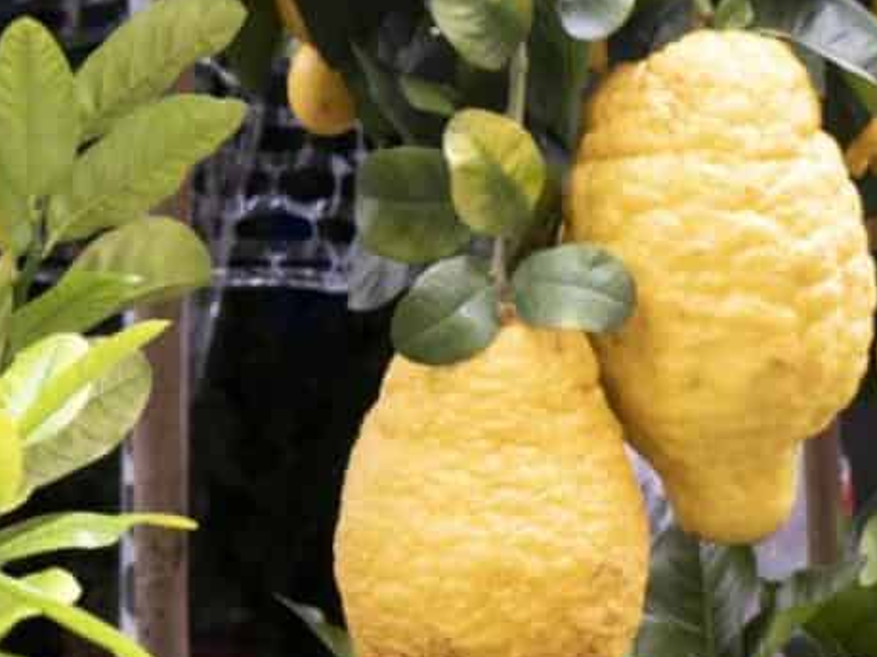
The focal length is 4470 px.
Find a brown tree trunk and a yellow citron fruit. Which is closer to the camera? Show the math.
Brown tree trunk: at (169, 487), depth ≈ 194.6 cm
Yellow citron fruit: at (725, 270), depth ≈ 153.4 cm
Depths: 153.4 < 194.6
Answer: yellow citron fruit
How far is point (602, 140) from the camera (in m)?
1.592
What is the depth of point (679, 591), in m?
1.851
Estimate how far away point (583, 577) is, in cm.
153.8
